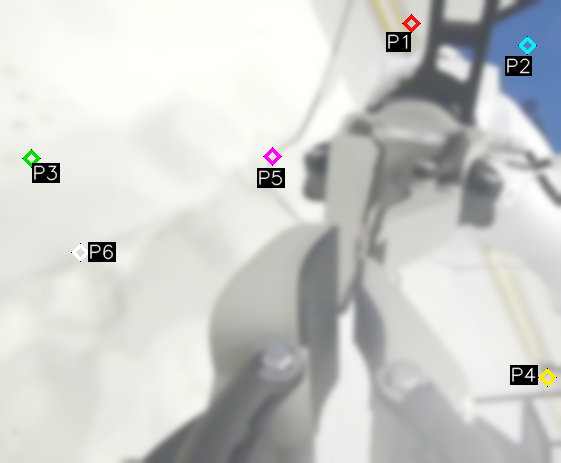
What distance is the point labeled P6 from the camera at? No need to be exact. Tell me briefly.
Somewhere near 27 centimetres.
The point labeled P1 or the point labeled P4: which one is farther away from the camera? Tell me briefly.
The point labeled P4 sits farther back.
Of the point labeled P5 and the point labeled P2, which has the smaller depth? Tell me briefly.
That's the point labeled P5.
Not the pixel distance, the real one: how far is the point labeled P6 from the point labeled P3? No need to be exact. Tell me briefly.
About 6 centimetres, straight-line.
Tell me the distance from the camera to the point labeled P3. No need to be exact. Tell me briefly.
Close to 27 centimetres.
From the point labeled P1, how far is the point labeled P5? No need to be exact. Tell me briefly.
About 288 centimetres apart.
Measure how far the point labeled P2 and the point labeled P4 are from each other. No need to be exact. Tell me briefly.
~311 centimetres
